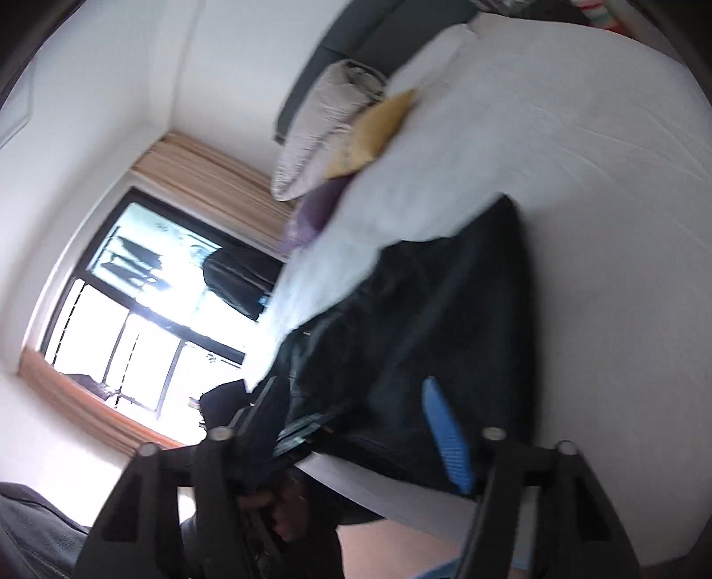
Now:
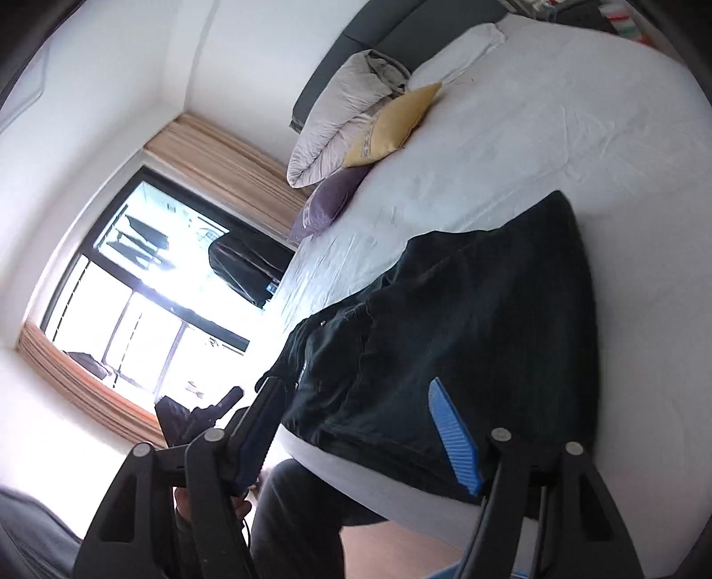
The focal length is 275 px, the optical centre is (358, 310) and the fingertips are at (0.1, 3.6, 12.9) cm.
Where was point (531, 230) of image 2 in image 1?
[479, 236]
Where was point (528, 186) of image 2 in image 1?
[487, 190]
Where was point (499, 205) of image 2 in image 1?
[462, 210]
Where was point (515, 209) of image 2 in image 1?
[471, 215]
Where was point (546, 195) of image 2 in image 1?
[494, 202]
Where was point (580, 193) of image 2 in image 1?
[532, 191]
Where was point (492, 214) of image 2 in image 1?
[455, 219]
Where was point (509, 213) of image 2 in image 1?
[467, 218]
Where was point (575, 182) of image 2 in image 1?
[529, 181]
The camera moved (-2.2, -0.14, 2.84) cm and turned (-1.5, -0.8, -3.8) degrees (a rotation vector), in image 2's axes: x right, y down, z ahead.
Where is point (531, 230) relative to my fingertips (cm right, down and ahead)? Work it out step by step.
Same point in image 1: (479, 236)
Lens distortion: too large to triangulate
Estimated depth ≈ 17.9 cm
Right of the camera ≈ 13.7 cm
Down from the camera ≈ -6.3 cm
Offset = (right, down, depth) - fingertips = (13.7, -6.3, 17.9) - (0.1, 3.6, 12.9) = (13.6, -9.9, 5.0) cm
If I closed now, would that point be between the fingertips? no
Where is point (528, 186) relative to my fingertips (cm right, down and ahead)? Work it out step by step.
Same point in image 1: (487, 190)
Lens distortion: too large to triangulate
Estimated depth ≈ 22.9 cm
Right of the camera ≈ 18.2 cm
Down from the camera ≈ -13.1 cm
Offset = (right, down, depth) - fingertips = (18.2, -13.1, 22.9) - (0.1, 3.6, 12.9) = (18.1, -16.7, 10.0) cm
If I closed now, would that point be between the fingertips? no
